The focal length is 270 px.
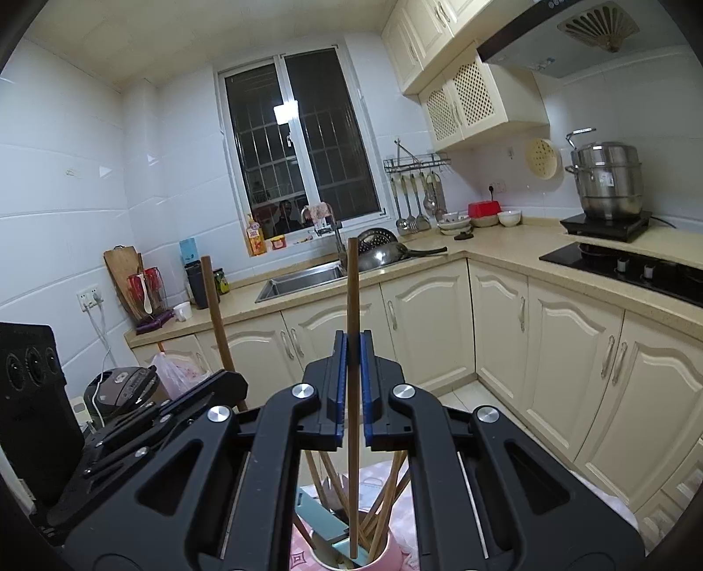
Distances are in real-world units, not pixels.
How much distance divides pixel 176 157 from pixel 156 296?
2.837 ft

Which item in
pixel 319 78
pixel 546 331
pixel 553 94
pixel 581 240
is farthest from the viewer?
pixel 319 78

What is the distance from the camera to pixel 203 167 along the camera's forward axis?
4.602 feet

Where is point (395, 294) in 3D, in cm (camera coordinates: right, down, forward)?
(17.5, 10.2, 116.0)

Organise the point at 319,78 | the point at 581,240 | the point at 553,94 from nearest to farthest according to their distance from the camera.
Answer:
the point at 581,240
the point at 553,94
the point at 319,78

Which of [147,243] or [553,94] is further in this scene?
[147,243]

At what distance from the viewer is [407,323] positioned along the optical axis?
119.6 centimetres

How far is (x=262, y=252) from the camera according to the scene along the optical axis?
5.310 feet

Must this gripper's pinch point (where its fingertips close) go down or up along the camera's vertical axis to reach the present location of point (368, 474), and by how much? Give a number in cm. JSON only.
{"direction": "down", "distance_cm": 28.1}

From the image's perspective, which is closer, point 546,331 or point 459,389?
point 546,331

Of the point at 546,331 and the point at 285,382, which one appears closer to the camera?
the point at 546,331

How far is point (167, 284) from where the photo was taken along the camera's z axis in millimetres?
1311

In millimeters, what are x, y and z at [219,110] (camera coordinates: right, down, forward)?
(-872, -1033, 1382)

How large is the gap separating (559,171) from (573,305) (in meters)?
0.81

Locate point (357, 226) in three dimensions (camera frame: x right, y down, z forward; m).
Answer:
(0.019, -0.273, 1.699)

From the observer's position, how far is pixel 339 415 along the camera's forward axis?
71 mm

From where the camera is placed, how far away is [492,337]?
1.11 m

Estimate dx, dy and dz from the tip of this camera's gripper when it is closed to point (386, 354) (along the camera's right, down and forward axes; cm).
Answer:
(14.9, 35.5, 108.2)

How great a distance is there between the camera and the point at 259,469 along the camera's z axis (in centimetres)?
4.6

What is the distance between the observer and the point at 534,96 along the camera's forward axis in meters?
0.88

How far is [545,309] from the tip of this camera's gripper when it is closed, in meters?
0.87

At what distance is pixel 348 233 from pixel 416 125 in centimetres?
86.2

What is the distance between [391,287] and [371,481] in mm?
880

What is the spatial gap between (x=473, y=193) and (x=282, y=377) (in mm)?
1669

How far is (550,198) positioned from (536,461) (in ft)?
5.01

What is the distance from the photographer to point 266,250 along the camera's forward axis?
64.09 inches

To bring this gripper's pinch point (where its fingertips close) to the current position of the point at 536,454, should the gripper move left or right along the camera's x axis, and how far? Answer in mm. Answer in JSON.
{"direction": "right", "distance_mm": 44}
